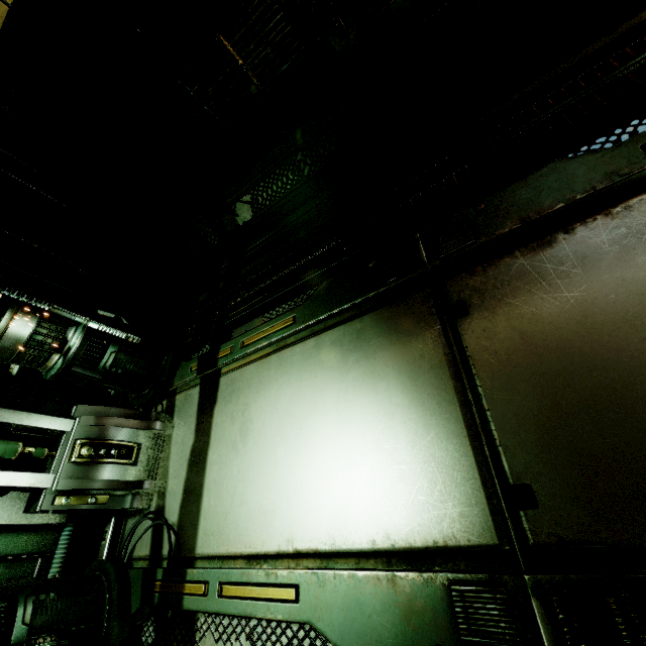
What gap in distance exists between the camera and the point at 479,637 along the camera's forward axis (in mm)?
1207

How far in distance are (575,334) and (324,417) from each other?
4.63 ft

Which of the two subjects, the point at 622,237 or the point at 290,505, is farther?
the point at 290,505

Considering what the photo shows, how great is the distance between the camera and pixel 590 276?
4.94ft

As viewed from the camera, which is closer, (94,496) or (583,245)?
(583,245)

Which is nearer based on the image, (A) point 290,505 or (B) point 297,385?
(A) point 290,505

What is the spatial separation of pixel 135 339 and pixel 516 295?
120 inches

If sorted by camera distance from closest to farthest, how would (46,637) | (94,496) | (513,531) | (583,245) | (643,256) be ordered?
(513,531)
(643,256)
(583,245)
(46,637)
(94,496)

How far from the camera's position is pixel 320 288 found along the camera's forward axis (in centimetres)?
256

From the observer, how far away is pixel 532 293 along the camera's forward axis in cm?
163

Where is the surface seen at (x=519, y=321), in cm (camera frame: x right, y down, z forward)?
(98, -1, 162)

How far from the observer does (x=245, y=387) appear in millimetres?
2695

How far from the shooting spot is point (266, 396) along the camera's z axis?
2496mm

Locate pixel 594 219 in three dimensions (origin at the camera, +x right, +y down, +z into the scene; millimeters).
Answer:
(1341, -512, 1599)

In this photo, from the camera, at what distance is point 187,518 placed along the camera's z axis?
8.13 ft

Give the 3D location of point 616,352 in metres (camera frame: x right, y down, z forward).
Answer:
(1.22, 0.12, 1.34)

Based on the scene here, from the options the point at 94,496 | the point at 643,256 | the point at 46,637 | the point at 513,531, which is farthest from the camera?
the point at 94,496

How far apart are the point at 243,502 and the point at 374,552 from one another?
1016mm

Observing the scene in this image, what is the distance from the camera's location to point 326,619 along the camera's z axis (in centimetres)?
155

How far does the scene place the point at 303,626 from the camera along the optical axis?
171cm

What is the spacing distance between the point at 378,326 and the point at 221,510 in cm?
171

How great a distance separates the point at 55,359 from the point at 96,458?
0.93 meters

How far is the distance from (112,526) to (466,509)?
301cm
